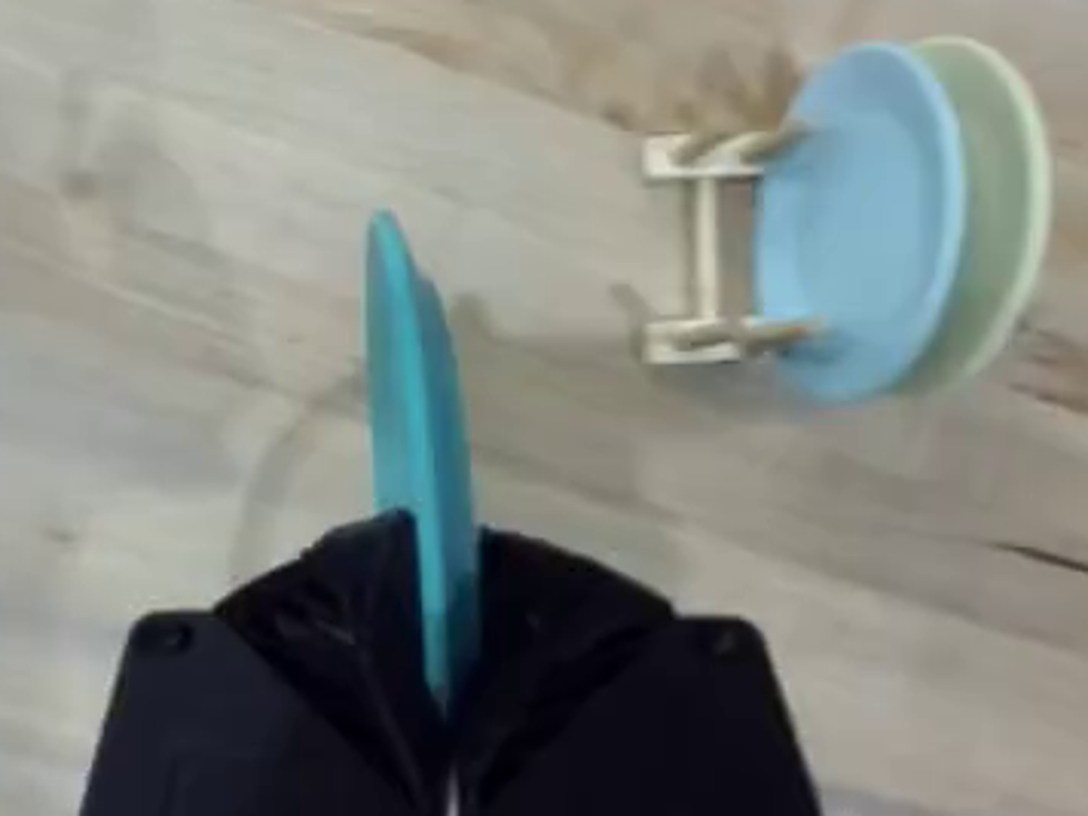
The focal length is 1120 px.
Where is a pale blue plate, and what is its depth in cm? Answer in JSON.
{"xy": [860, 200], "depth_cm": 36.0}
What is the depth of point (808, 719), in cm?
44.5
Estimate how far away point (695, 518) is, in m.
0.436
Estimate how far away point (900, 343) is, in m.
0.336
